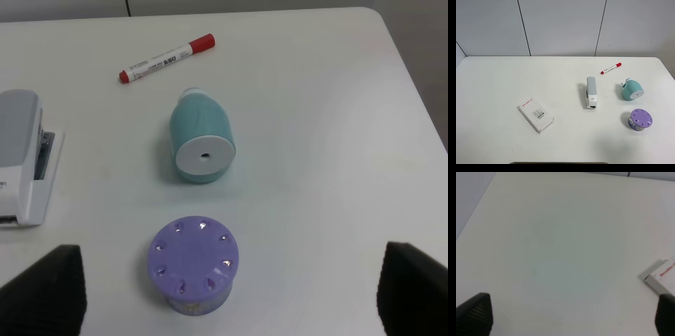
<question>Taking 0.3 metres as the threshold, is the sharpener at pixel <202, 136> beyond it from the camera?</question>
<answer>Yes</answer>
<question>Could you tell me how far apart the spot at <82, 170> and the sharpener at pixel <202, 136> really are?</question>
<answer>The 3D distance between the spot at <82, 170> and the sharpener at pixel <202, 136> comes to 0.168 metres.</answer>
<question>Estimate, in the real 3D scene, the distance from the spot at <398, 58> to the spot at <118, 317>.</question>
<answer>The distance of the spot at <398, 58> from the spot at <118, 317> is about 0.487 metres.</answer>
<question>how far away is the spot at <228, 299> from the stapler at pixel <20, 168></question>
<answer>A string stretched from the stapler at pixel <20, 168> to the spot at <228, 299> would measure 0.227 metres.</answer>
<question>What distance separates the spot at <82, 170> from the camera?</question>
<answer>From the viewpoint of this photo, the spot at <82, 170> is 0.476 metres away.</answer>
<question>The stapler at pixel <20, 168> — depth?</question>
<answer>Relative to the camera, the stapler at pixel <20, 168> sits at a depth of 0.398 metres.</answer>
<question>Which is closest to the camera between the spot at <73, 276> and the spot at <118, 317>?</question>
<answer>Of the spot at <73, 276> and the spot at <118, 317>, nearest the camera position is the spot at <73, 276>.</answer>
<question>how far the spot at <319, 138> from the spot at <94, 67></question>
<answer>The direct distance between the spot at <319, 138> and the spot at <94, 67> works out to 0.322 metres.</answer>
